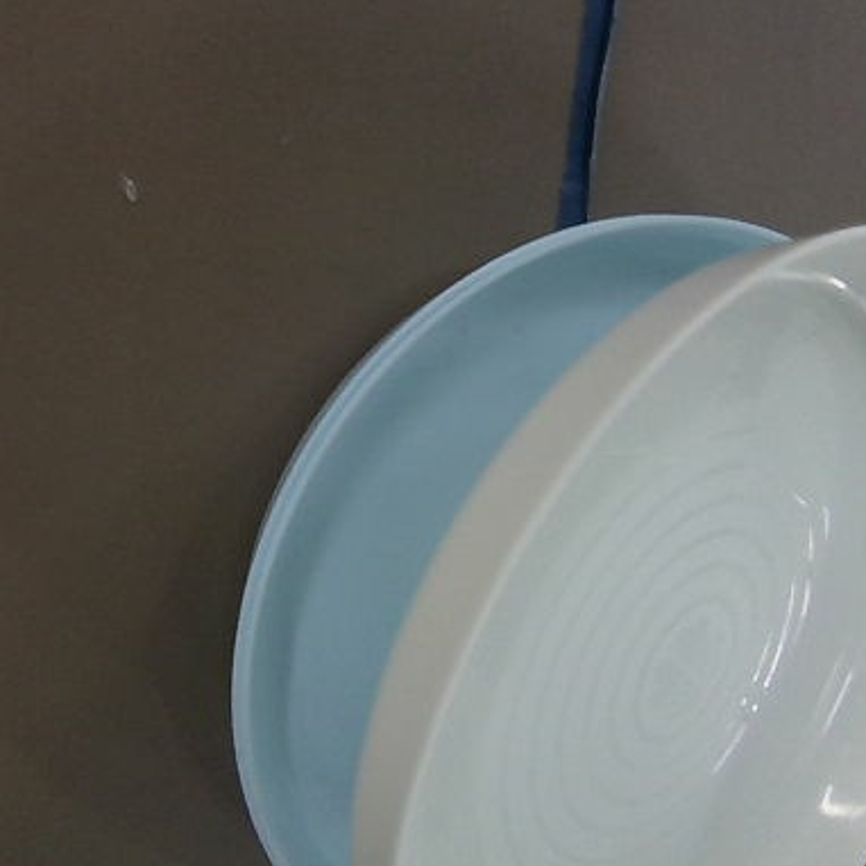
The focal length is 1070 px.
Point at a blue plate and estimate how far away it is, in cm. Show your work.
Pixel: (381, 474)
Edges: (245, 792), (622, 218)
Span in the image = sqrt((622 - 245)^2 + (792 - 218)^2) = 687 px
Actual span: about 14.1 cm
Distance = focal length * actual span / span in the image = 1070 * 14.1 / 687 = 22.0 cm
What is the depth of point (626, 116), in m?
0.239
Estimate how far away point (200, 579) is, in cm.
22.3
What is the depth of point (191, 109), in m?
0.203
